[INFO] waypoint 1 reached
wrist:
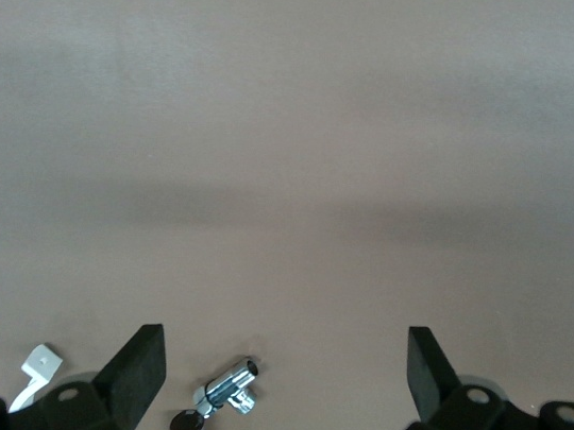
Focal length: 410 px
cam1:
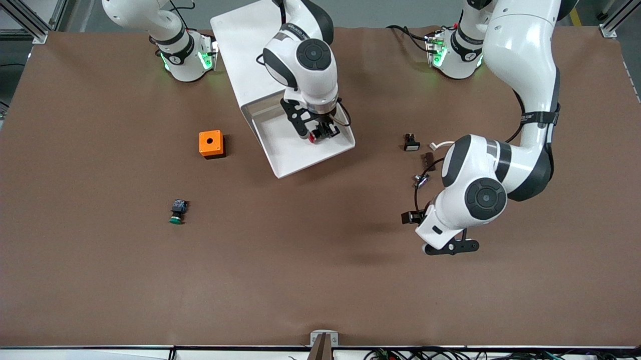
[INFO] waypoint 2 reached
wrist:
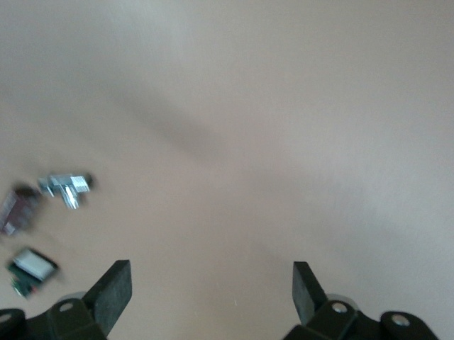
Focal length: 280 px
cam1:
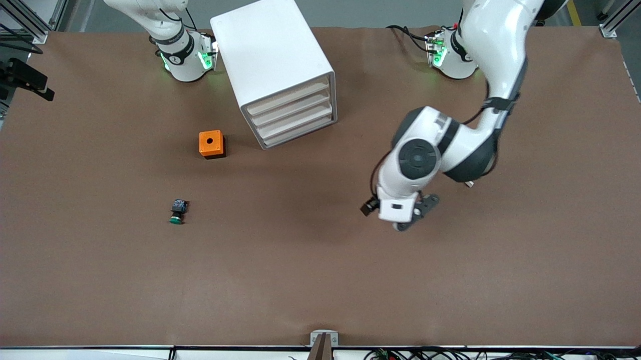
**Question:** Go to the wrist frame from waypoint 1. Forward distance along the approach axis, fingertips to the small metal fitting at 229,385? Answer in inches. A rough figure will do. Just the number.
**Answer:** 7

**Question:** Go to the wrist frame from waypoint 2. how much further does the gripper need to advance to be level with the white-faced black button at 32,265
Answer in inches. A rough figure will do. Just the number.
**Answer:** 7

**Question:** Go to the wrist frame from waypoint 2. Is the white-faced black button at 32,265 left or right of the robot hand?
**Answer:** left

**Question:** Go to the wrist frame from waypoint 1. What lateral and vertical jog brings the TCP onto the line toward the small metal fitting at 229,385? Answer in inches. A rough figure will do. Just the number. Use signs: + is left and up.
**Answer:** (+2, -5)

